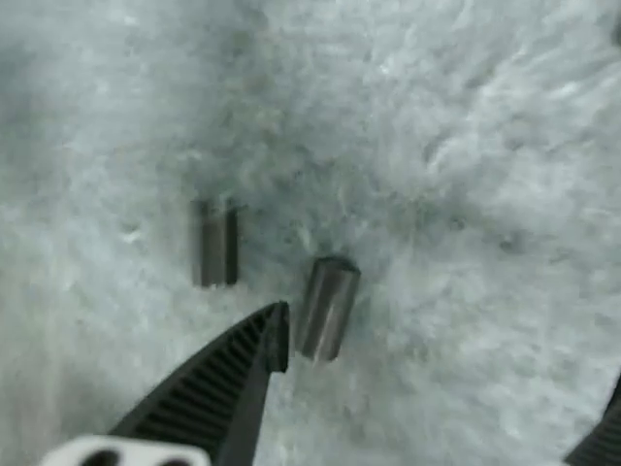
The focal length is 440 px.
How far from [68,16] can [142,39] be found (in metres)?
0.044

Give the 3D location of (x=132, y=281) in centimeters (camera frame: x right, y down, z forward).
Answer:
(-8.5, 2.1, 19.8)

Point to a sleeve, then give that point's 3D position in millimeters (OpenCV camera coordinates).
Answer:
(327, 307), at (2, 27, 162)

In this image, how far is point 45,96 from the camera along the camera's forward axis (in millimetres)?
209

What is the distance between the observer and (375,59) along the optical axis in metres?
0.164

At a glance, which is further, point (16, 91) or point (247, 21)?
point (16, 91)

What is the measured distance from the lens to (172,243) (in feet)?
0.629

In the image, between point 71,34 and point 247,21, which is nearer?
point 247,21

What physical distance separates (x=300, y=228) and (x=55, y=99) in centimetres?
13.6

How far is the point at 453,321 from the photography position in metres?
0.160

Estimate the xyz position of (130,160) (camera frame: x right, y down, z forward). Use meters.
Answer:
(-0.085, -0.033, 0.196)

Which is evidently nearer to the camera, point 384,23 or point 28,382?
point 384,23

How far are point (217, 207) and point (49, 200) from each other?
95mm

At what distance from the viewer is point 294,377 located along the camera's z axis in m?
0.179

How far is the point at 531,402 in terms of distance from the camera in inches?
6.03

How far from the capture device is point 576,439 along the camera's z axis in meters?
0.149

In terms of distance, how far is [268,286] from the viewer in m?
0.180

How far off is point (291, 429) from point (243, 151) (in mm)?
116
